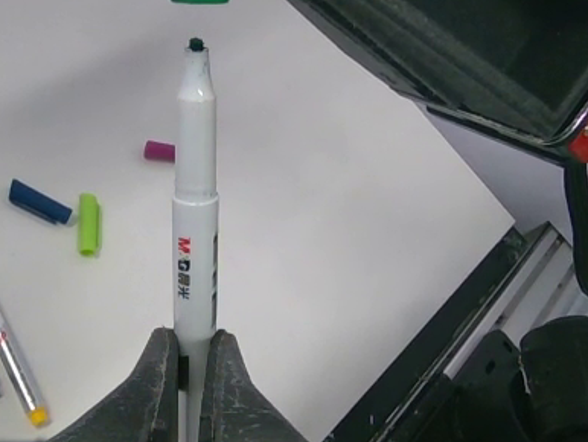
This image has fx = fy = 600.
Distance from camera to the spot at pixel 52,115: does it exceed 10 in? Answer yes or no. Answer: yes
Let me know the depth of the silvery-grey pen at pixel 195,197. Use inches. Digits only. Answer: 4.7
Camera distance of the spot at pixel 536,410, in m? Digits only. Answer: 0.376
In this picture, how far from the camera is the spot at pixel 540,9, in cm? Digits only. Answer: 12.3
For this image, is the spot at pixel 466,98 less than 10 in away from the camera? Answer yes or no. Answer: yes
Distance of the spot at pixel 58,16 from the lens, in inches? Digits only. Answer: 18.1
